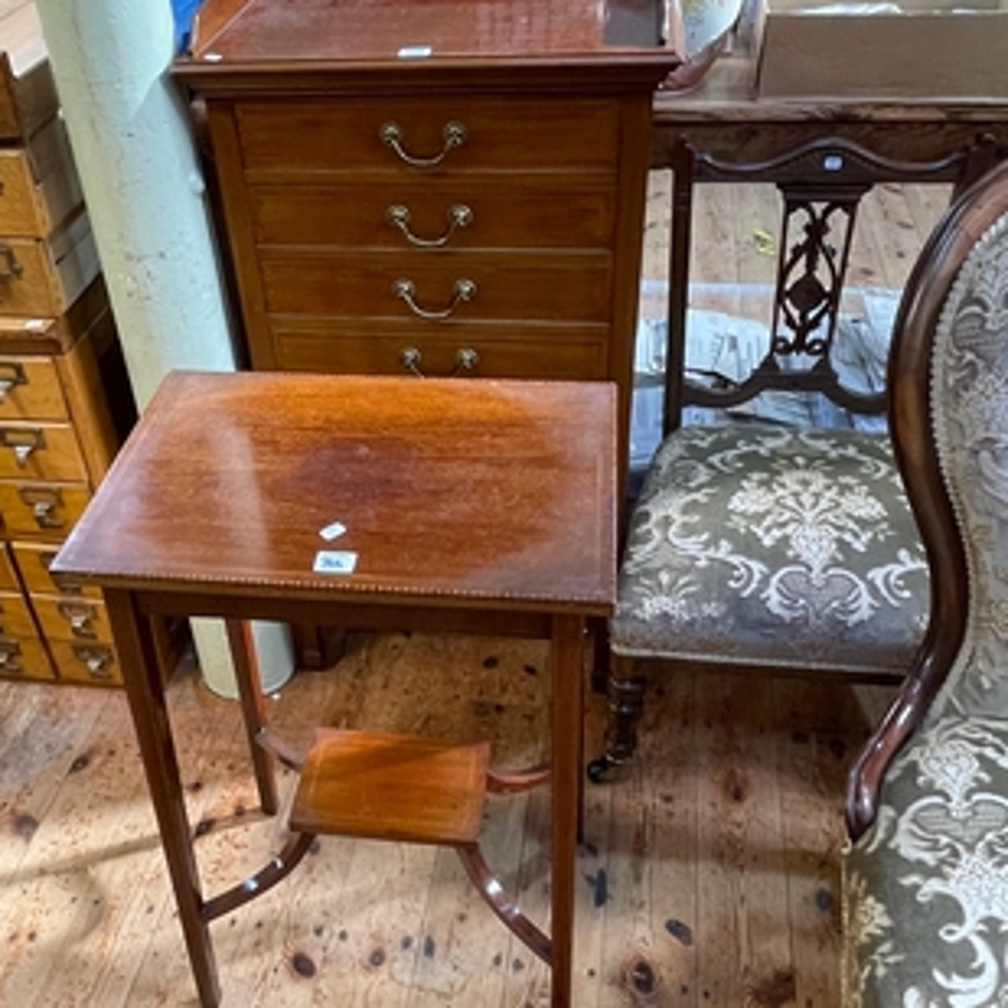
Input: The cabinet gallery top seen at column 442, row 14 — depth in meters?
Output: 1.73 m
Input: Estimate the distance from the camera to the inlaid mahogany occasional table seen at column 360, row 562. (Unit: meters)
Output: 1.30 m
Input: How far from the cabinet gallery top seen at column 442, row 14 is the point at column 693, row 458 in meters?
Output: 0.65 m
Input: What's the distance between the point at column 614, row 184 and the inlaid mahogany occasional table seen at column 360, row 562 in meters?
Output: 0.62 m
